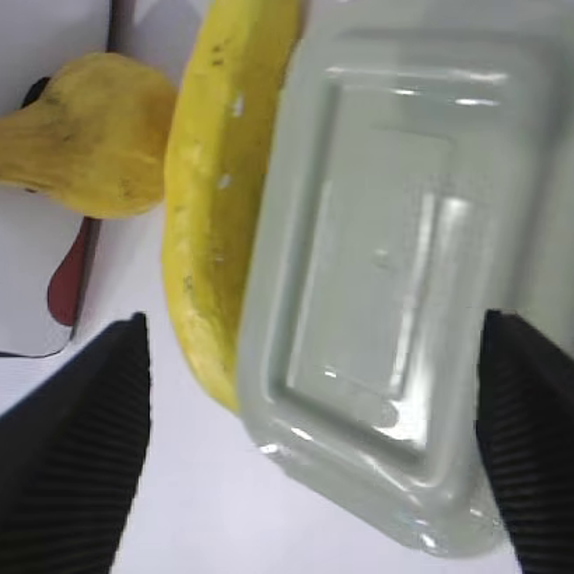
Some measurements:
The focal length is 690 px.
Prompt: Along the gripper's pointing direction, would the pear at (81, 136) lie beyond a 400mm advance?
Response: No

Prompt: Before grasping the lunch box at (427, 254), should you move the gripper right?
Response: Yes

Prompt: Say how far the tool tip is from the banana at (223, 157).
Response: 156mm

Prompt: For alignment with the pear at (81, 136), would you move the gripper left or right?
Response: Left

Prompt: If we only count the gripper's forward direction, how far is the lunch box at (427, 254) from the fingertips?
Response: 52mm

